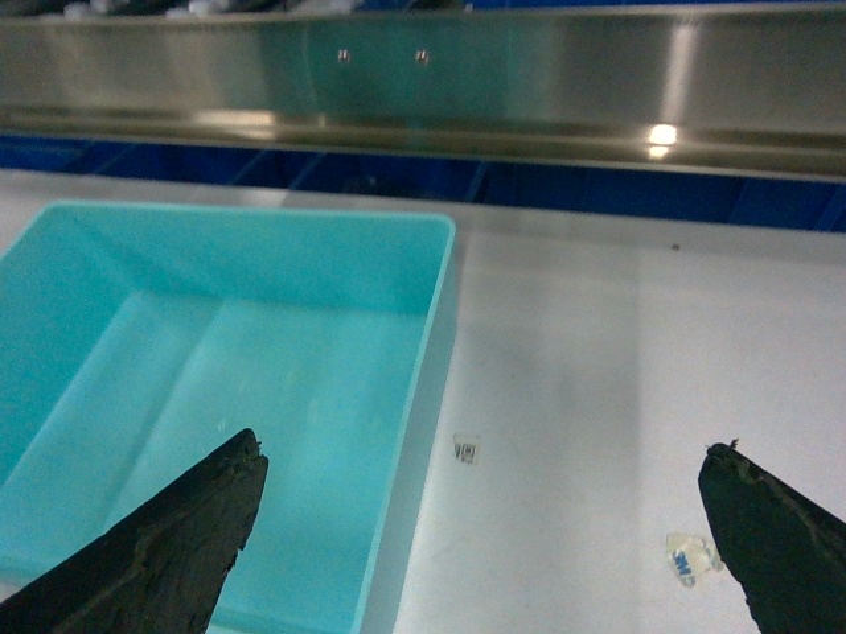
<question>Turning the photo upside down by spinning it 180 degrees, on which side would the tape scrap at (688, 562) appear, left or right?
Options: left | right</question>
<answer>left</answer>
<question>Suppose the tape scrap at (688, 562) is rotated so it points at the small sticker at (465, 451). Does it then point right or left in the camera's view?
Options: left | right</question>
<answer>left</answer>
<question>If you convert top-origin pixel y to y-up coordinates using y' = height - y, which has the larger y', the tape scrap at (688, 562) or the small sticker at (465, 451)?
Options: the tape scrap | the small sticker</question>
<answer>the small sticker</answer>
